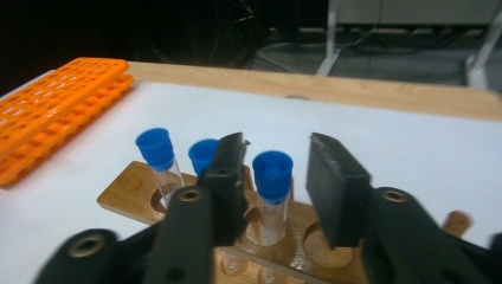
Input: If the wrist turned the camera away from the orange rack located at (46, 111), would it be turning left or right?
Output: right
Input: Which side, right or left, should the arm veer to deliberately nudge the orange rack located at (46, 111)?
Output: left
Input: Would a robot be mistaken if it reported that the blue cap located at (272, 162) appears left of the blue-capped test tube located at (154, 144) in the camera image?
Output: yes
